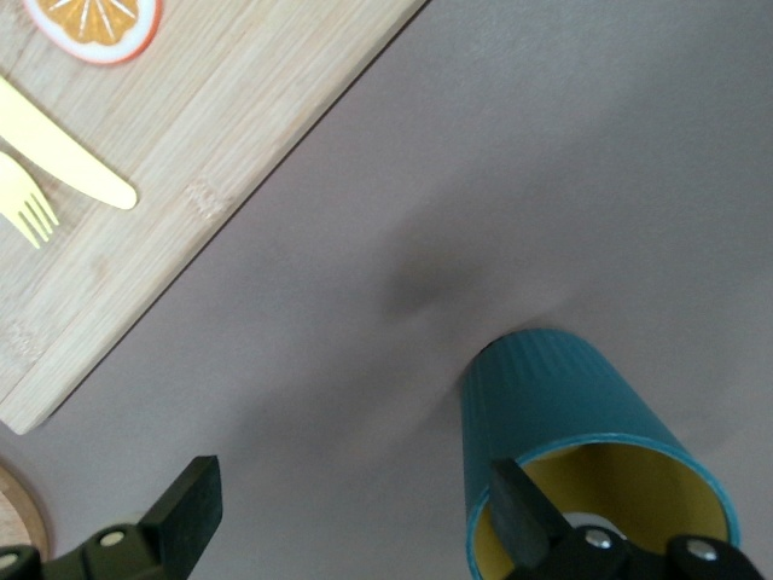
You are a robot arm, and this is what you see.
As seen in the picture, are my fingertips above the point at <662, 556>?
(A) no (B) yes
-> B
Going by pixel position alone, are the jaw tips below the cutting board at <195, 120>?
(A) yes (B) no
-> A
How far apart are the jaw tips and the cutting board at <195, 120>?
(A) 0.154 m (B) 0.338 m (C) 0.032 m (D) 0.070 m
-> A
